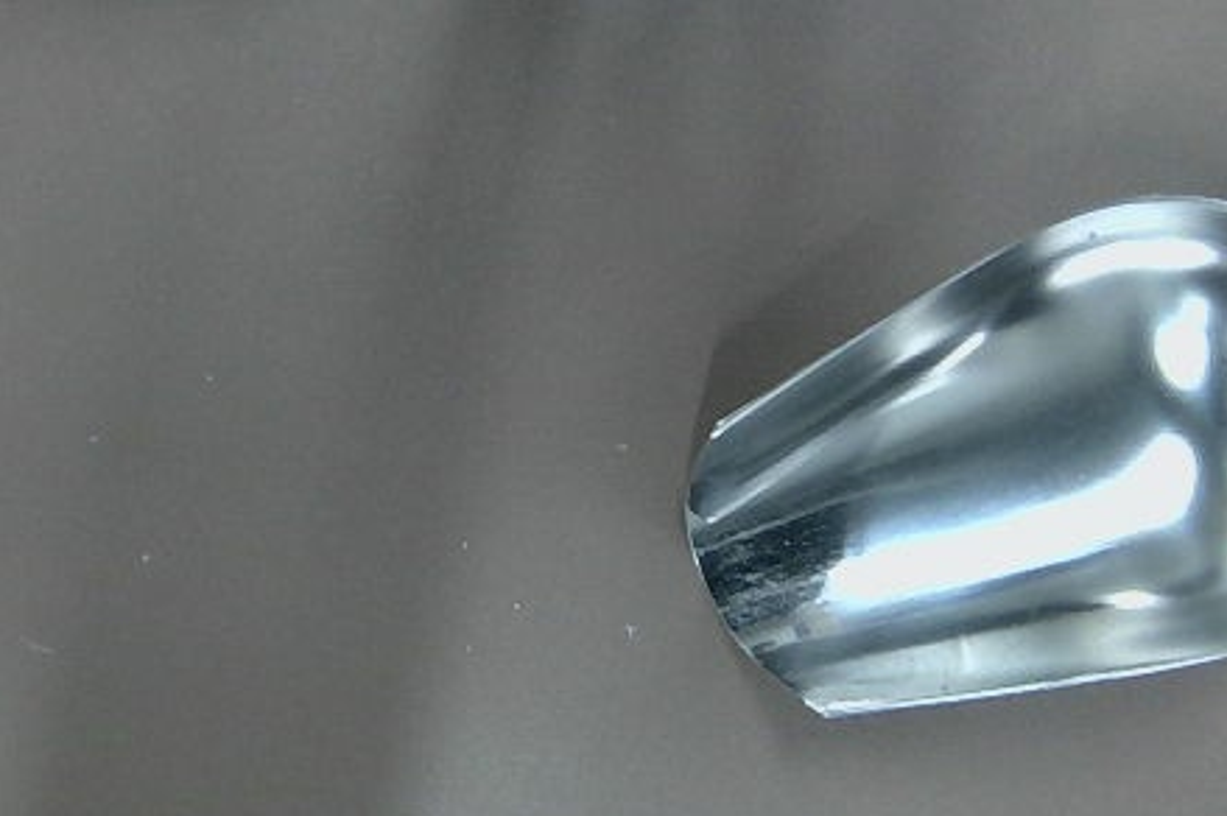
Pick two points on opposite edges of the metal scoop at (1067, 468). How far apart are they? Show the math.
Actual size ≈ 9.7 cm
Edges: (1029, 239), (1102, 678)
Apparent size = sqrt((1102 - 1029)^2 + (678 - 239)^2) = 445 px
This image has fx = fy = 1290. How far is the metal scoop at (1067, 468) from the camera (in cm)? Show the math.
Distance = focal length * actual size / apparent size = 1290 * 9.7 / 445 = 28.1 cm
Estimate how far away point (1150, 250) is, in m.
0.276
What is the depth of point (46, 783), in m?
0.303
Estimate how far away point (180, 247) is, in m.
0.307
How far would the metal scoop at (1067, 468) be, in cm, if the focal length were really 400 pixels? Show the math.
Distance = focal length * actual size / apparent size = 400 * 9.7 / 445 = 8.7 cm
